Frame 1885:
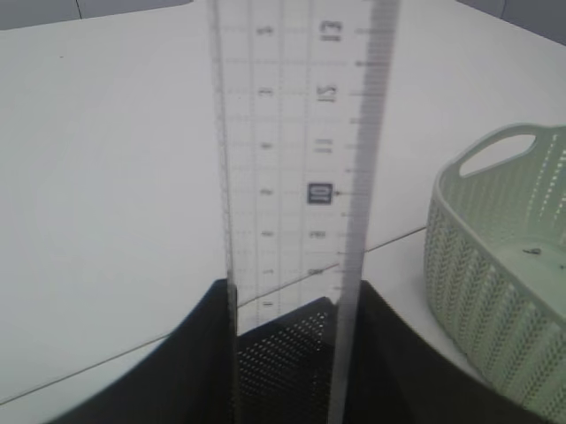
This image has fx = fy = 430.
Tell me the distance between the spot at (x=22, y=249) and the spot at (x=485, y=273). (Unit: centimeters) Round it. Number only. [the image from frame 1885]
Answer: 31
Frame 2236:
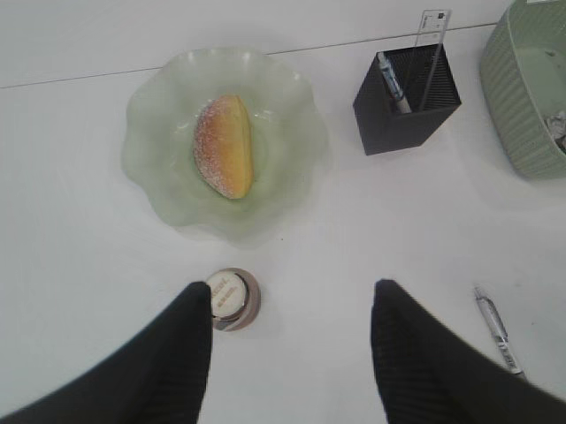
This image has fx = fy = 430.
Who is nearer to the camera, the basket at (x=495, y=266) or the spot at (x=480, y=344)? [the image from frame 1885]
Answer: basket at (x=495, y=266)
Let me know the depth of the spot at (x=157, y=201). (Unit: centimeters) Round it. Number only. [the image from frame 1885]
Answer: 37
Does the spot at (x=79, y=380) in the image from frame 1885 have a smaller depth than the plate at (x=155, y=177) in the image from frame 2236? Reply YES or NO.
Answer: YES
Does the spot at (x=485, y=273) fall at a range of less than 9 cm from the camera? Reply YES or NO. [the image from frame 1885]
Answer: NO
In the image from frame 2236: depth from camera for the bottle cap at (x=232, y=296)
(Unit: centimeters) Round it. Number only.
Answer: 31
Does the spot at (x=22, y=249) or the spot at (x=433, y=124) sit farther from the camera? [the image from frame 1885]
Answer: spot at (x=433, y=124)
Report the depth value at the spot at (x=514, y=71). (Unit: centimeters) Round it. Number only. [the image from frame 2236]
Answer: 48
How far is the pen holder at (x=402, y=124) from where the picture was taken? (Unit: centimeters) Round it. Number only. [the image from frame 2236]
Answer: 45
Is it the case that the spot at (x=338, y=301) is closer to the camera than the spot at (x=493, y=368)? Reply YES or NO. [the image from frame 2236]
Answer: NO
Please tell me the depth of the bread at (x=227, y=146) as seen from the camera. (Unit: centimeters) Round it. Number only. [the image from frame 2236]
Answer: 45
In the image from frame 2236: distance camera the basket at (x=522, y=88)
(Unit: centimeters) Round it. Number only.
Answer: 47
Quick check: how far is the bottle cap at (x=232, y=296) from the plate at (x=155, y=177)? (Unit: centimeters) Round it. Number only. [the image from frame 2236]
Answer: 21
